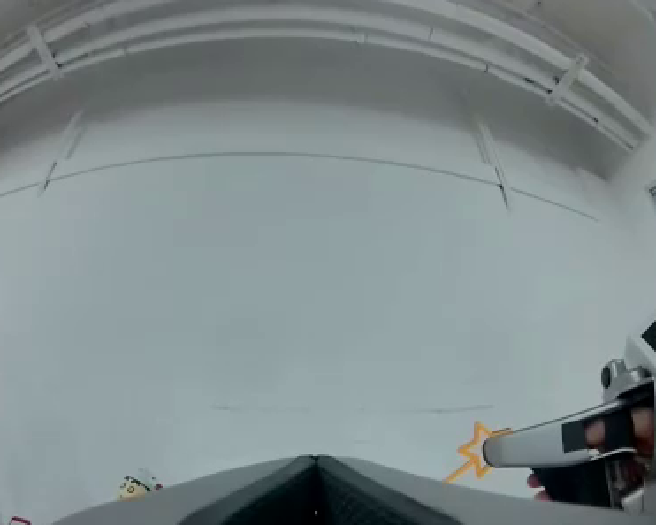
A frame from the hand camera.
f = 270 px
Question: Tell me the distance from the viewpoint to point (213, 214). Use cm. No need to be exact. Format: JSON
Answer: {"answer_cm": 106}

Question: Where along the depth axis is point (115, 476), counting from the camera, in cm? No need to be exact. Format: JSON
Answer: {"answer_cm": 57}

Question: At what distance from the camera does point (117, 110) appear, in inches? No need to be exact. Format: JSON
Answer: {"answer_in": 55}

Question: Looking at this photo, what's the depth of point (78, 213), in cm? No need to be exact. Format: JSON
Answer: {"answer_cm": 104}

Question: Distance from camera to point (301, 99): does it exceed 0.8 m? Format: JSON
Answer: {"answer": true}

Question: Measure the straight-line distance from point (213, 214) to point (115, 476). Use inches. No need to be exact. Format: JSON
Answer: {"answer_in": 43}

